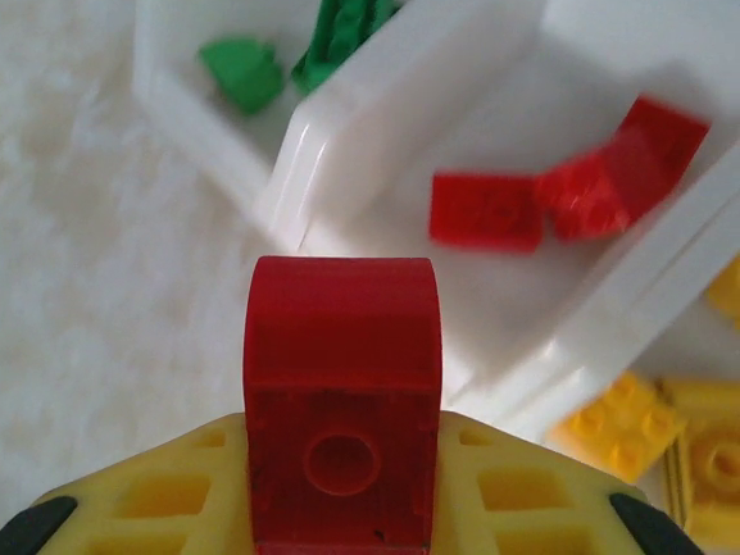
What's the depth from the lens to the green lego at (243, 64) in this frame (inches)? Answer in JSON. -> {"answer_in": 10.3}
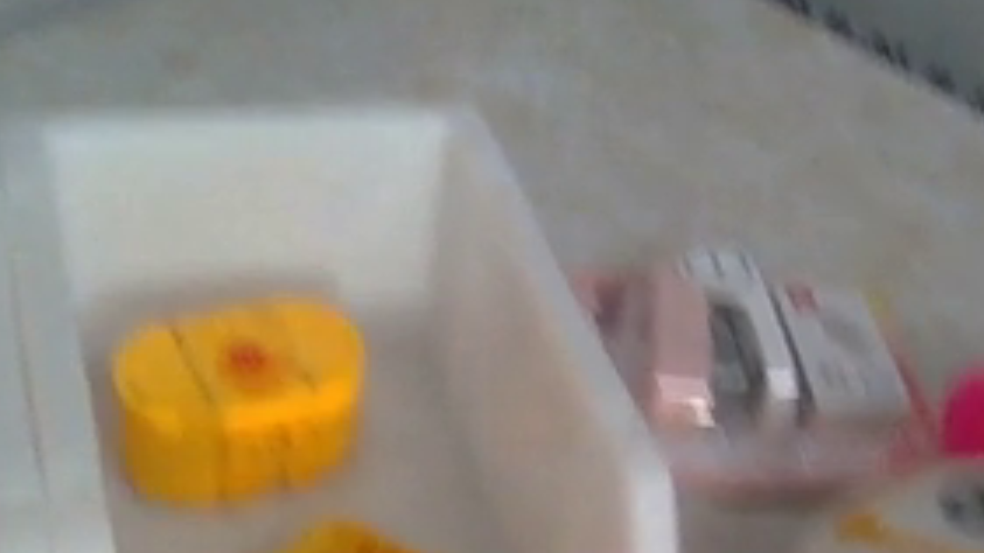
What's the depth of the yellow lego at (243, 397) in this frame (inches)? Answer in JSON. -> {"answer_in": 13.4}
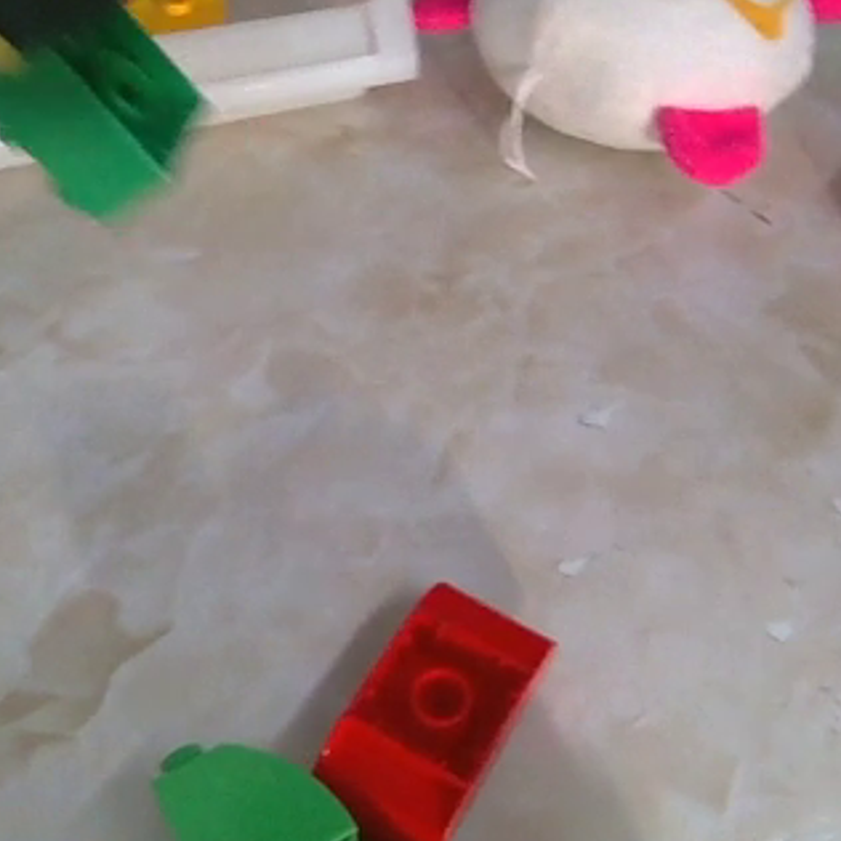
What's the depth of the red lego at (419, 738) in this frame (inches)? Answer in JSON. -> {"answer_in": 8.8}
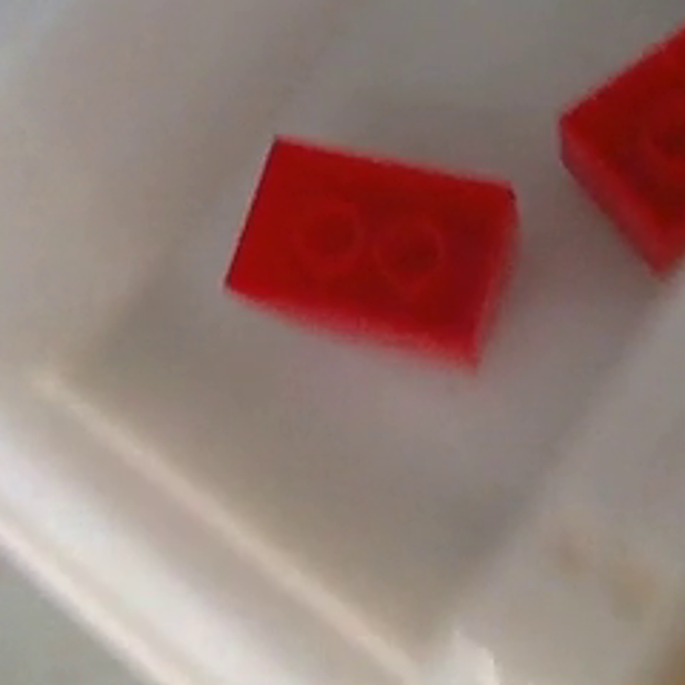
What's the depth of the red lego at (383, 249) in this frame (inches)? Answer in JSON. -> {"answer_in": 8.1}
